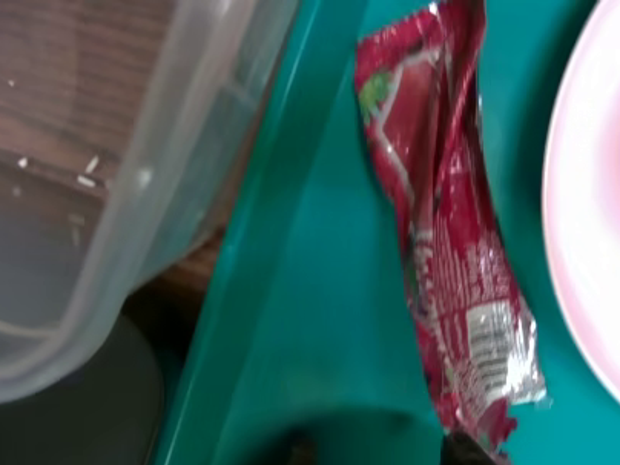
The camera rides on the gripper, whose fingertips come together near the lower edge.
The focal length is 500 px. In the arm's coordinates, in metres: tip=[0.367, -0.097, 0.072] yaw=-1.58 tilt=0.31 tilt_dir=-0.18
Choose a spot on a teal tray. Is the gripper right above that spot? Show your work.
Teal tray: pixel (303, 362)
Spot straight below the gripper: (366, 342)
Offset right in the image ≈ -0.022 m
Offset up in the image ≈ -0.007 m
Image right, in the arm's axes = (cos(yaw), sin(yaw)) = (cos(-1.58), sin(-1.58)) = (-0.009, -1.000)
Image up, in the arm's axes = (-sin(yaw), cos(yaw)) = (1.000, -0.009)
Move = offset right × image right + offset up × image up = -0.022 × (-0.009, -1.000) + (-0.007) × (1.000, -0.009) = (-0.007, 0.022) m
Goal = tip + move = (0.367, -0.097) + (-0.007, 0.022) = (0.360, -0.075) m
Distance to move = √((-0.007)² + 0.022²) = 0.023 m
Lined up (within 0.02 m)? 0.023 ≥ 0.02, so no
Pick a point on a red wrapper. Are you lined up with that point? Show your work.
Red wrapper: pixel (418, 56)
Spot straight below the gripper: (366, 342)
Offset right in the image ≈ 0.014 m
Offset up in the image ≈ 0.092 m
Image right, in the arm's axes = (cos(yaw), sin(yaw)) = (cos(-1.58), sin(-1.58)) = (-0.009, -1.000)
Image up, in the arm's axes = (-sin(yaw), cos(yaw)) = (1.000, -0.009)
Move = offset right × image right + offset up × image up = 0.014 × (-0.009, -1.000) + 0.092 × (1.000, -0.009) = (0.092, -0.015) m
Goal = tip + move = (0.367, -0.097) + (0.092, -0.015) = (0.459, -0.112) m
Distance to move = √(0.092² + (-0.015)²) = 0.093 m
Lined up (within 0.02 m)? 0.093 ≥ 0.02, so no
